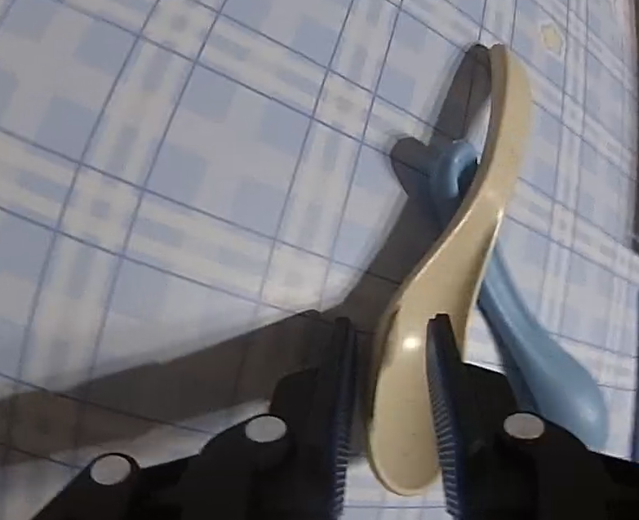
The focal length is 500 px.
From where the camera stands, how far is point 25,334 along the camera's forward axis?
0.098 m

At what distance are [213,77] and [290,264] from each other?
5.1cm

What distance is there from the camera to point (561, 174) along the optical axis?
0.602 ft

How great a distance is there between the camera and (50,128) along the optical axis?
10.1 centimetres

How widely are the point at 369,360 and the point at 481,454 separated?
2.42 inches

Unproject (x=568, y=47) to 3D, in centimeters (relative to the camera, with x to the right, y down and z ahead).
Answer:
(11.1, -9.6, 19.3)

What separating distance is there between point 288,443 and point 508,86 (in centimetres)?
12.4

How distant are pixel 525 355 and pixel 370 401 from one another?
0.212 ft

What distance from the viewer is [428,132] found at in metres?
0.152

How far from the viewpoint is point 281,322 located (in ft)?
0.416

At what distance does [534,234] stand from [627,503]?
127mm

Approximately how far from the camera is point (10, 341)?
0.315 feet

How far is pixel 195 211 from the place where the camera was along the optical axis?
118 mm

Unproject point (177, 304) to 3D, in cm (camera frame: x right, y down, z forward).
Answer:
(-3.3, 1.1, 11.5)

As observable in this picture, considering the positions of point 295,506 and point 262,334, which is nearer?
point 295,506

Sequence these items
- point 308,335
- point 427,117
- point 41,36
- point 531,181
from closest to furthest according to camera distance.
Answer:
point 41,36 → point 308,335 → point 427,117 → point 531,181

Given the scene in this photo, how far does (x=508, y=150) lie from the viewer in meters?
0.140

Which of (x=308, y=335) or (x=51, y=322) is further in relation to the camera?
(x=308, y=335)

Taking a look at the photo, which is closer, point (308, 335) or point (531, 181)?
point (308, 335)

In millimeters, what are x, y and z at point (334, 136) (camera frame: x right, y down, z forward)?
(4, -34, 136)

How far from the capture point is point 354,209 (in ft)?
0.453

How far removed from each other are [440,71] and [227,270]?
0.096 metres

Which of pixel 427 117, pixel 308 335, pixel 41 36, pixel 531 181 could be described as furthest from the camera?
pixel 531 181
